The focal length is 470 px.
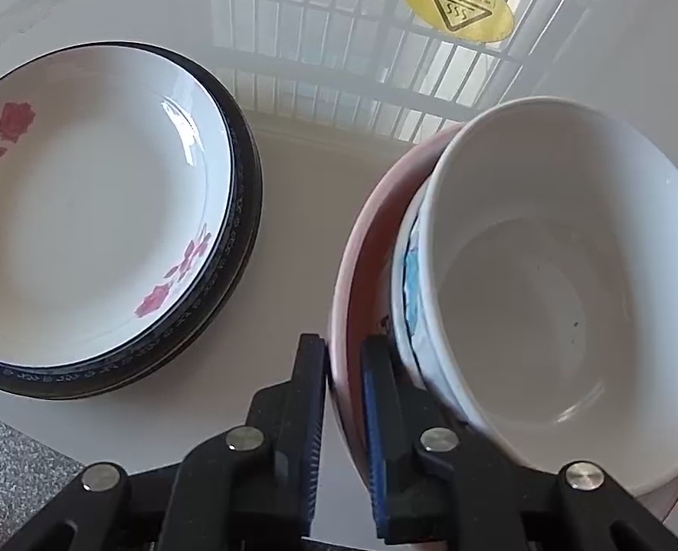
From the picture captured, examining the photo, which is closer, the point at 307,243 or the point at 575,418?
the point at 575,418

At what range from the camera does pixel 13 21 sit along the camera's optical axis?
0.849ft

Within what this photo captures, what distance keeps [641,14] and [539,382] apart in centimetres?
48.6

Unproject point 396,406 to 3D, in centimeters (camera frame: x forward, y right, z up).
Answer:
(9.4, 1.2, -2.7)

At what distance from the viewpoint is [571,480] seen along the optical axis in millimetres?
67

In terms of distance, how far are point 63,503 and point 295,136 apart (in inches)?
8.90

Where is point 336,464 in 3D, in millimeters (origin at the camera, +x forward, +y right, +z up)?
(197, -1, -84)

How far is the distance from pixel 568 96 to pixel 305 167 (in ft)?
0.704

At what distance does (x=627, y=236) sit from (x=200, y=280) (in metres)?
0.161

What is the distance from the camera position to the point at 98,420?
0.187m

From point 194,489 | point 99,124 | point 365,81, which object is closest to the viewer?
point 194,489

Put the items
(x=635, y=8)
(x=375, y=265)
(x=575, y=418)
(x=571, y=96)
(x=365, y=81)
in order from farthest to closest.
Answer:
(x=635, y=8), (x=571, y=96), (x=365, y=81), (x=575, y=418), (x=375, y=265)

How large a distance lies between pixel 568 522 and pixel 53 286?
21.6 centimetres

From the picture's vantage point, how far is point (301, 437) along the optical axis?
0.284 feet

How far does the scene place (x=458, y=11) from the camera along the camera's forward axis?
32.1 centimetres

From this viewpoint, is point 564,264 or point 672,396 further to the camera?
point 564,264

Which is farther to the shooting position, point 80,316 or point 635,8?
point 635,8

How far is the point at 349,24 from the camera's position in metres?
0.295

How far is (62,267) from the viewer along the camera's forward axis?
0.640 feet

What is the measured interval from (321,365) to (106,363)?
0.102 metres

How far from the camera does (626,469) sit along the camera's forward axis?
0.378 feet

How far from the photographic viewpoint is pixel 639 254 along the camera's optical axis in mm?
144

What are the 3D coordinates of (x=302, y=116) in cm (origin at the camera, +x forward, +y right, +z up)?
(26.0, -2.1, 9.1)
